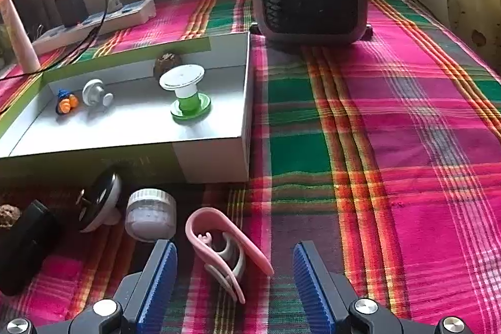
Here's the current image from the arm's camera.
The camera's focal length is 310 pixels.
Is the white jar @ (150, 212) under 4 centimeters across? Write 1 for yes and 0 for no. 1
If the white jar @ (150, 212) were slid to the shallow green-sided box @ (114, 160), which way would it move in the image, down or up? Up
Assuming the camera doesn't move, which way should the white jar @ (150, 212) be pushed sideways so it sits in the horizontal centre of the image? Right
